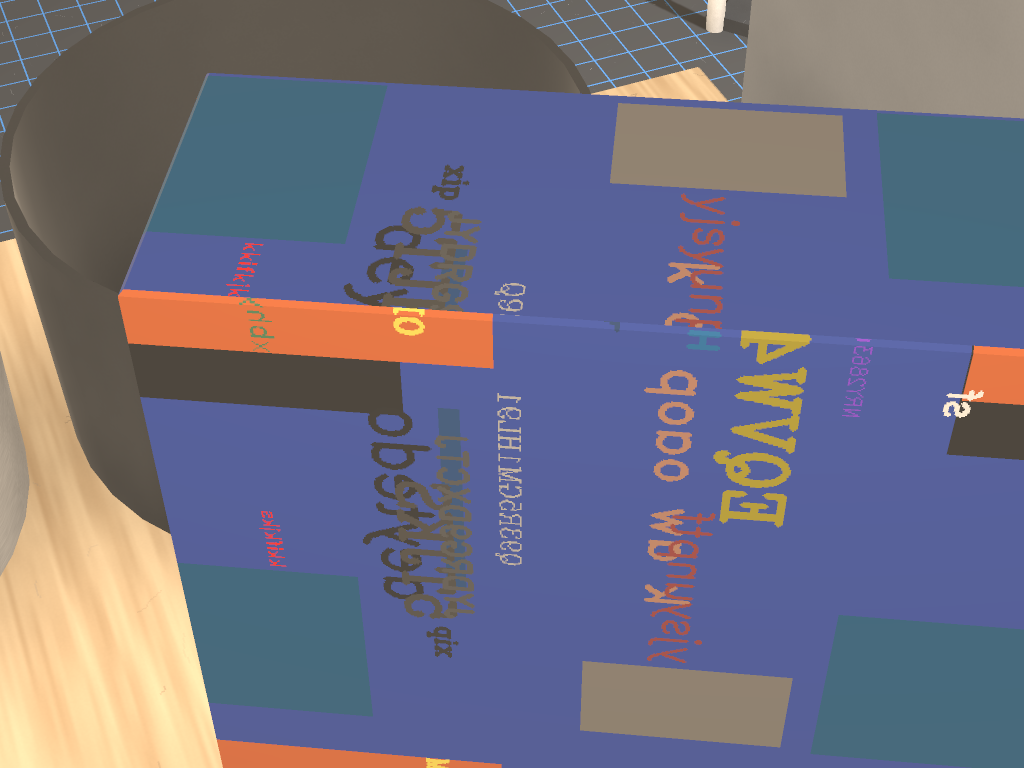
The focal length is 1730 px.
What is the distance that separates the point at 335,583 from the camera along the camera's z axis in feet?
1.012

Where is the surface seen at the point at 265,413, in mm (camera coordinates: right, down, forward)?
(-40, 5, 279)

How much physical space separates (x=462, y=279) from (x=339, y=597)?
2.95 inches

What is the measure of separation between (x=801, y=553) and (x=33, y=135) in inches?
12.17

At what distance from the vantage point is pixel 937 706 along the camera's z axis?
315mm

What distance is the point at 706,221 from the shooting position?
0.275 metres

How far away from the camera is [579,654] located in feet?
1.035

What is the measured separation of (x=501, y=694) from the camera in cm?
32.7

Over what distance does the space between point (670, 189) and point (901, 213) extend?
37mm

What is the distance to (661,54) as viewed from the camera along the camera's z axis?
1844 mm

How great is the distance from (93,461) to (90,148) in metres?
0.100

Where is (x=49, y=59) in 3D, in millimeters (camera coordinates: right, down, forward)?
(-492, -345, 1845)

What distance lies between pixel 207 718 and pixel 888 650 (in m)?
0.224

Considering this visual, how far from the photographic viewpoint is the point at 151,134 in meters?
0.567

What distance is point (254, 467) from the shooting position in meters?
0.289

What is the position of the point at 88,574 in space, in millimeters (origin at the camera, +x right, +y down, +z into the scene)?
(-123, 55, 502)

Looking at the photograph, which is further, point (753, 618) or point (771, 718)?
point (771, 718)

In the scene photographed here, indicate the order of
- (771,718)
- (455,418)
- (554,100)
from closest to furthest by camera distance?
(455,418)
(554,100)
(771,718)

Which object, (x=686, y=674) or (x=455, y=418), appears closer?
(x=455, y=418)

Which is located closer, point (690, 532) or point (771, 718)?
point (690, 532)

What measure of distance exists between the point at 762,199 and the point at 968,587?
7.5 centimetres

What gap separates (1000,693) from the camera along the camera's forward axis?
1.019ft

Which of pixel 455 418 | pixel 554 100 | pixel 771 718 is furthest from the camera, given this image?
pixel 771 718
